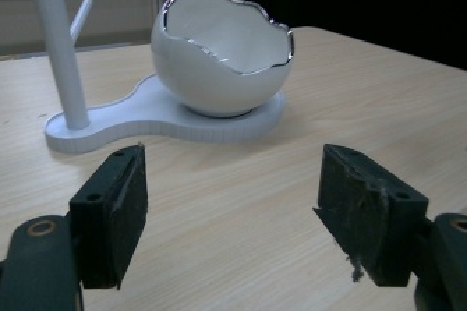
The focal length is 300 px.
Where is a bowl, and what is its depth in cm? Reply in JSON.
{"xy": [223, 49], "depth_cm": 33.6}
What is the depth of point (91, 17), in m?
1.407
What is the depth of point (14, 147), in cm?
25.3
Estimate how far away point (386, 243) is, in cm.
6.4
